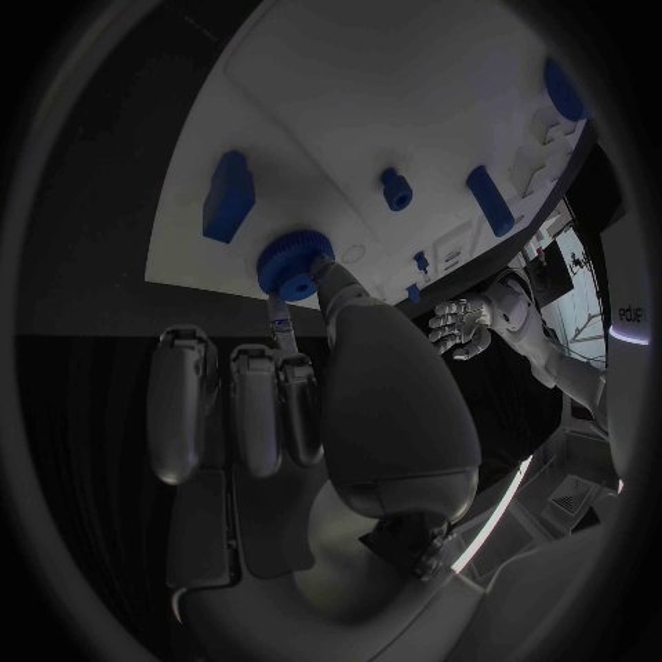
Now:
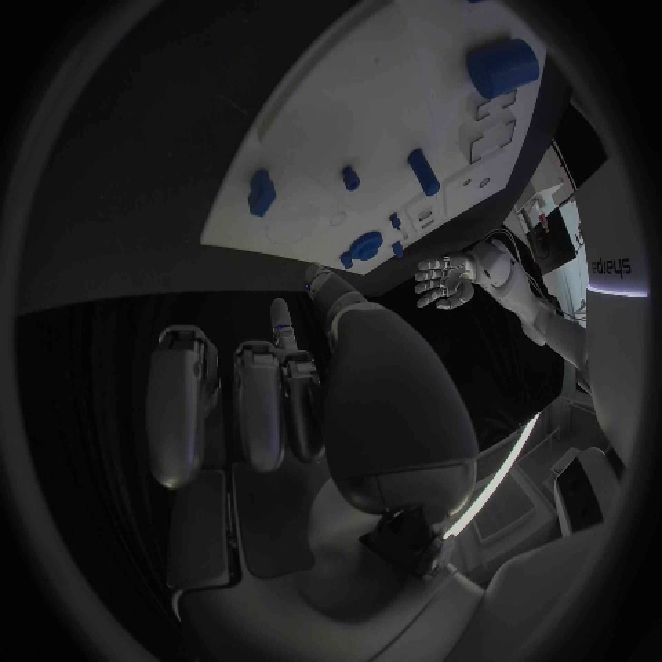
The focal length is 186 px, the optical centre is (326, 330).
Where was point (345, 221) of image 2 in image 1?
[362, 258]
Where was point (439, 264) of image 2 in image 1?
[455, 307]
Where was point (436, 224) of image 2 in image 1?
[458, 265]
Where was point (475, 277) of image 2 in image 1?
[491, 322]
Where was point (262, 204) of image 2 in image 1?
[229, 220]
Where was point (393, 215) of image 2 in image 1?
[419, 254]
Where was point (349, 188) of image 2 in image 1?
[393, 205]
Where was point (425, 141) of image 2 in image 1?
[490, 159]
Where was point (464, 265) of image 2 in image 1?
[481, 309]
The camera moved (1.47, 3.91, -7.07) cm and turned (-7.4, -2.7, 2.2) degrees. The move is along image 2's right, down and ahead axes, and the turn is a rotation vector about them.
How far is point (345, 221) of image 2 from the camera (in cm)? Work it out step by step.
In image 1: (362, 258)
Lens distortion: too large to triangulate
Depth: about 23.4 cm
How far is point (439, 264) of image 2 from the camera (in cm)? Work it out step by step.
In image 1: (455, 307)
Lens distortion: too large to triangulate
Depth: about 36.6 cm
